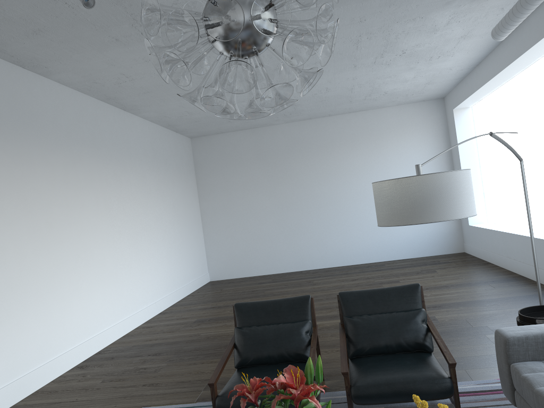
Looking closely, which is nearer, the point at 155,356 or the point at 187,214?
the point at 155,356

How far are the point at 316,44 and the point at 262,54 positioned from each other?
4.35 m

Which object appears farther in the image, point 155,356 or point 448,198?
point 155,356

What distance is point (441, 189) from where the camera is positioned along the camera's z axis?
6.33 ft

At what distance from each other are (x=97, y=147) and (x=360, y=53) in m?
3.66

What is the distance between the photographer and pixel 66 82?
560 centimetres

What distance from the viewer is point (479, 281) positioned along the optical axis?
668 centimetres

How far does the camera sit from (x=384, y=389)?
9.11 ft

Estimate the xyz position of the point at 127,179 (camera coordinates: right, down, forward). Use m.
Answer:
(-2.17, -0.37, 7.08)

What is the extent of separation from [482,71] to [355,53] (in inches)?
99.5

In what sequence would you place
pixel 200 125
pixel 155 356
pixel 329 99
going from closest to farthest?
pixel 155 356, pixel 329 99, pixel 200 125

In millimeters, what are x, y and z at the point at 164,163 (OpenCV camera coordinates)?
(-1984, -743, 8731)

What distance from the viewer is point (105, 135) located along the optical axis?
657 centimetres

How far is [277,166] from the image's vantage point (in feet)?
33.7

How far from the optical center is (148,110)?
7.50 meters

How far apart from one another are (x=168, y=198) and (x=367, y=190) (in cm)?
417

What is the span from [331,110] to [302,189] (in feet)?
5.96

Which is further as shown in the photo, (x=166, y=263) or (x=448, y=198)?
(x=166, y=263)

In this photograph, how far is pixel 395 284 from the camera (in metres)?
7.30

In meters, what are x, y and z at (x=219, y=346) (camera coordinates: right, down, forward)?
(-0.58, 1.56, 5.14)

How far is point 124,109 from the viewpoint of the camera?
7198 millimetres

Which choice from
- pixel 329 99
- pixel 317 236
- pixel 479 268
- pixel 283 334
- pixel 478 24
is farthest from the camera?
pixel 317 236

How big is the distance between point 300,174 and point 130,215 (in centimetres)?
429
